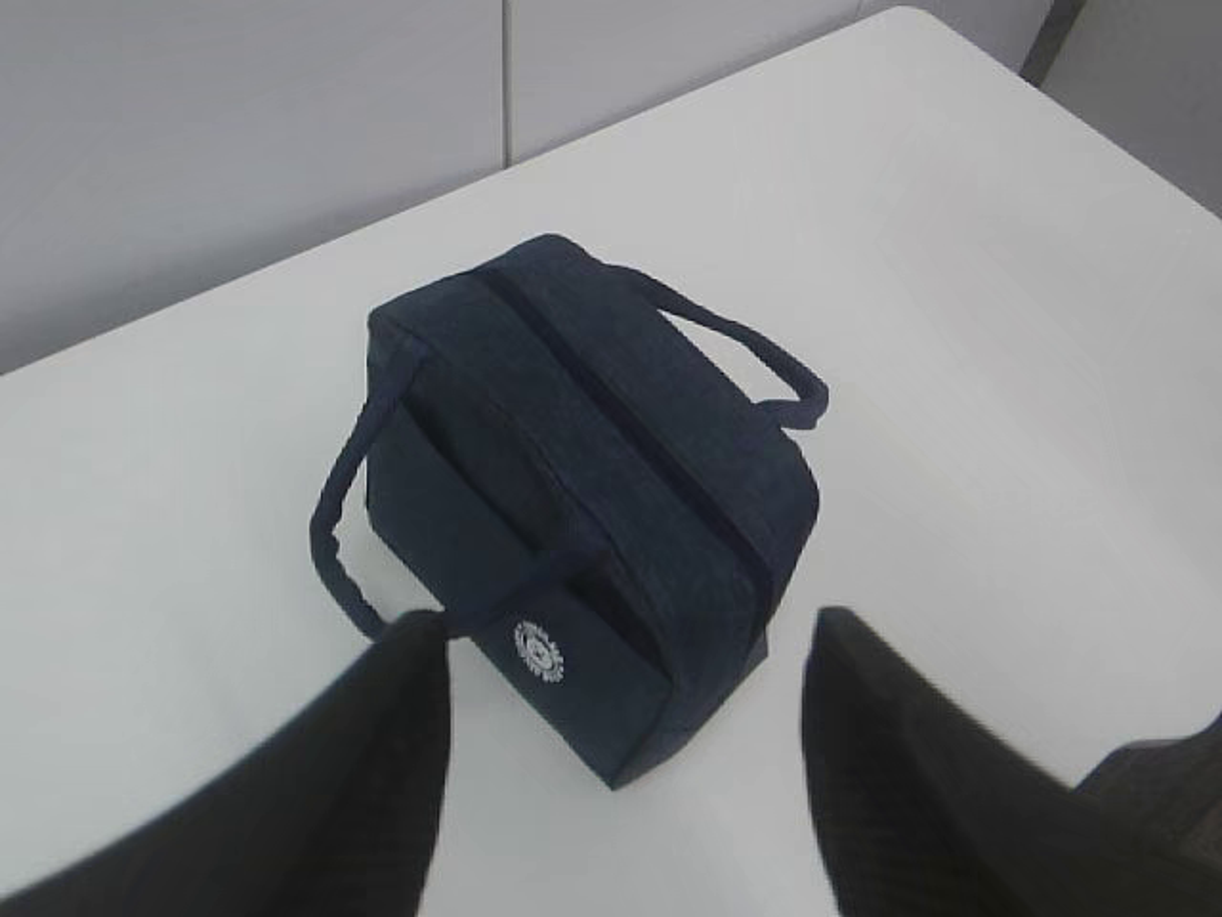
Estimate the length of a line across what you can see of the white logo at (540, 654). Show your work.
Physical size ≈ 3.4 cm
Opposite edges: (519, 622), (558, 681)
Apparent size = √((558 − 519)² + (681 − 622)²) = 71 px
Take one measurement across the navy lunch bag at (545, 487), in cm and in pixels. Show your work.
Physical size ≈ 19.9 cm
Opposite edges: (369, 396), (776, 607)
Apparent size = √((776 − 369)² + (607 − 396)²) = 458 px
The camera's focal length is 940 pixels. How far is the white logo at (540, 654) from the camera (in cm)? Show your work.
Distance from the camera = focal length × physical size ÷ apparent size = 940 × 3.4 ÷ 71 = 45.0 cm
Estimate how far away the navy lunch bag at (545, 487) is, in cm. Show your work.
Distance from the camera = focal length × physical size ÷ apparent size = 940 × 19.9 ÷ 458 = 40.8 cm
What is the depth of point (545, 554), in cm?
39.7
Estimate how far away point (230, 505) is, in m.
0.554
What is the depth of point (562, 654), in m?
0.432
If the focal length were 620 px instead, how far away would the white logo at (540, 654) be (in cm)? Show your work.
Distance from the camera = focal length × physical size ÷ apparent size = 620 × 3.4 ÷ 71 = 29.7 cm
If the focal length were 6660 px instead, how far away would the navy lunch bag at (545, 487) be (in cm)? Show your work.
Distance from the camera = focal length × physical size ÷ apparent size = 6660 × 19.9 ÷ 458 = 289.4 cm
